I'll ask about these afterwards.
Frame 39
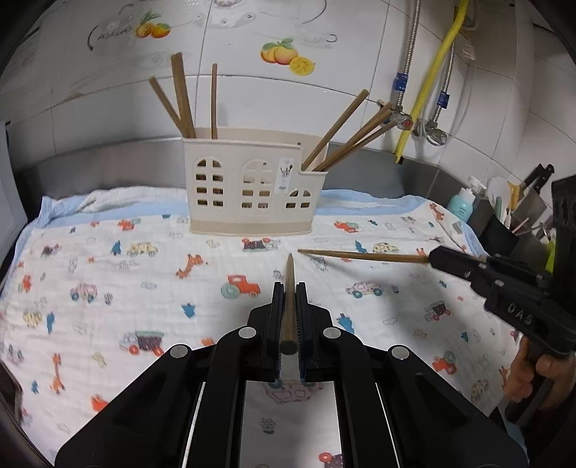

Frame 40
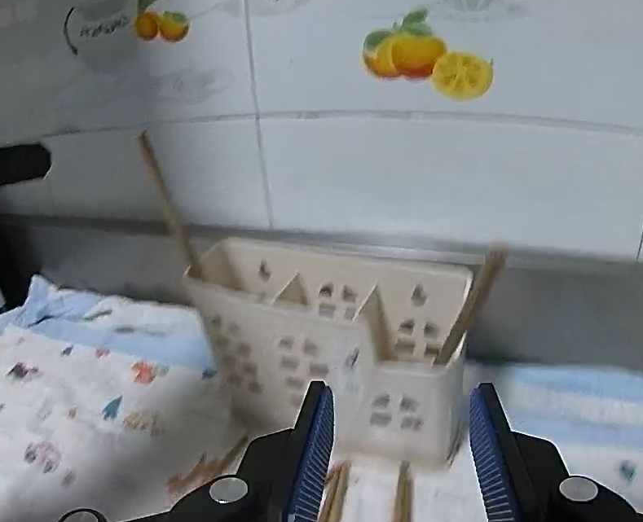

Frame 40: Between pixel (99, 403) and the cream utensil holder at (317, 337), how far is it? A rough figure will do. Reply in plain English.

That's roughly 27 cm.

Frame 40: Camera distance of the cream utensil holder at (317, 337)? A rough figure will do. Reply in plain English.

Close to 31 cm.

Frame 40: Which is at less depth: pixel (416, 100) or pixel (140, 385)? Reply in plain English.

Pixel (416, 100).

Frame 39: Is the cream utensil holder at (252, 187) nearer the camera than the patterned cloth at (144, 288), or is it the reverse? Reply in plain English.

The patterned cloth, by the look of it.

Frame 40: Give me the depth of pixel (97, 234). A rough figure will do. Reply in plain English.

Around 54 cm.

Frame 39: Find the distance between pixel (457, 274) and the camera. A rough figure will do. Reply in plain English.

Roughly 13 cm from the viewpoint.

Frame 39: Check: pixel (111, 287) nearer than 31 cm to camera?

yes

